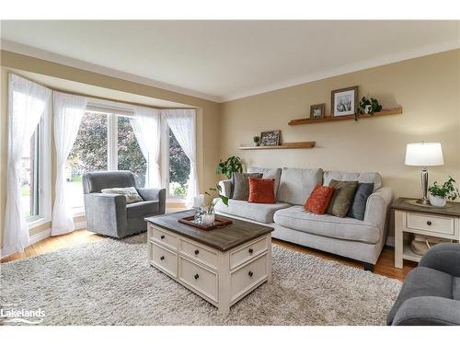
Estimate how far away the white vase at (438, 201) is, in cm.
232.6
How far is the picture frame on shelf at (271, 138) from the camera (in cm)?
416.0
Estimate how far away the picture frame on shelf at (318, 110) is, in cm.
356.1
